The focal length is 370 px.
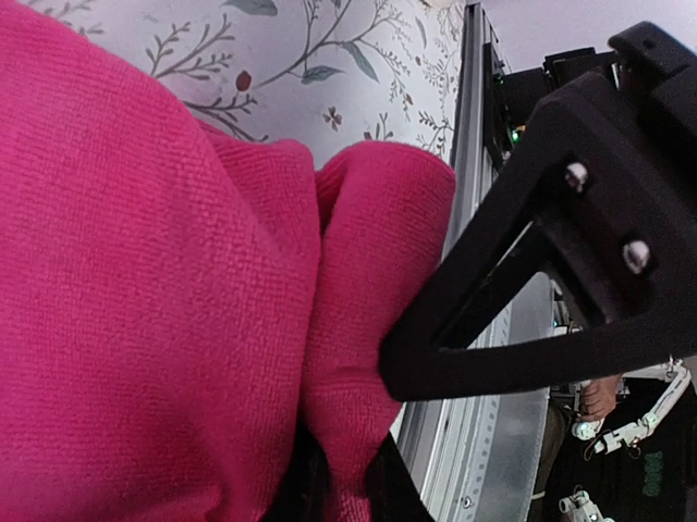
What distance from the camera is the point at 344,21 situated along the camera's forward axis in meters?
0.155

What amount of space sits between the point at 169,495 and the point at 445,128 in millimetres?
253

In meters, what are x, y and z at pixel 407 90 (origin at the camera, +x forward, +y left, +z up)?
(0.200, -0.036, 0.096)

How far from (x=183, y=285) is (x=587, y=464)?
1.005 meters

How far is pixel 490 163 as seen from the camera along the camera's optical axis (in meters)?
0.330

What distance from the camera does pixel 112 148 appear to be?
5.9 cm

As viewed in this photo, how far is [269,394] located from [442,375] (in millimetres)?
39

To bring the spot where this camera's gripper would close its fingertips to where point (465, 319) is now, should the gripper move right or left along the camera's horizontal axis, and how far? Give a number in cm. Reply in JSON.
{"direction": "right", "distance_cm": 3.1}

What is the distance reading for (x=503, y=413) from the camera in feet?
1.031

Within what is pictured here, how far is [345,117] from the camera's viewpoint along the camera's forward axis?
14.9cm

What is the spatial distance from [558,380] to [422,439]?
0.159m

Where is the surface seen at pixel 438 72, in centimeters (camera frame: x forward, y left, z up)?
(24.6, -6.9, 13.6)

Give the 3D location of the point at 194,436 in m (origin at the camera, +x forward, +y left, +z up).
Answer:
(0.069, 0.033, -0.039)

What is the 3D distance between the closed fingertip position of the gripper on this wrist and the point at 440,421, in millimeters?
131

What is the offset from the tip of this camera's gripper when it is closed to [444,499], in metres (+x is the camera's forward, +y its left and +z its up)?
(0.110, -0.066, -0.110)

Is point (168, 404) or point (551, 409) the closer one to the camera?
point (168, 404)

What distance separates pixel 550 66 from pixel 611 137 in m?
0.340

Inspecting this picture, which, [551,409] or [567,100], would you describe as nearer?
[567,100]

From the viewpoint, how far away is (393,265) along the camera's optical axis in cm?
8.6

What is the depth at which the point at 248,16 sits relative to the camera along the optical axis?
10.9 cm

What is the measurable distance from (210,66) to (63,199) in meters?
0.065

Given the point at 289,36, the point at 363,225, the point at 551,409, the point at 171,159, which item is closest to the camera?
the point at 171,159

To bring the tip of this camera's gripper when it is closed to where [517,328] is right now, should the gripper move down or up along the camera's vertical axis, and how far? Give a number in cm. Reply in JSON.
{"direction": "down", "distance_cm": 2.7}

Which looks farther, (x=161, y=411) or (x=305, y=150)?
(x=305, y=150)

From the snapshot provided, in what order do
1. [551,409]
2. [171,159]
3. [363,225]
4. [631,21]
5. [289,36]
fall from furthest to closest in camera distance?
[551,409], [631,21], [289,36], [363,225], [171,159]

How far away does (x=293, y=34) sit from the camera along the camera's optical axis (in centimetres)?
12.7

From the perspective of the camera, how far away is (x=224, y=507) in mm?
74
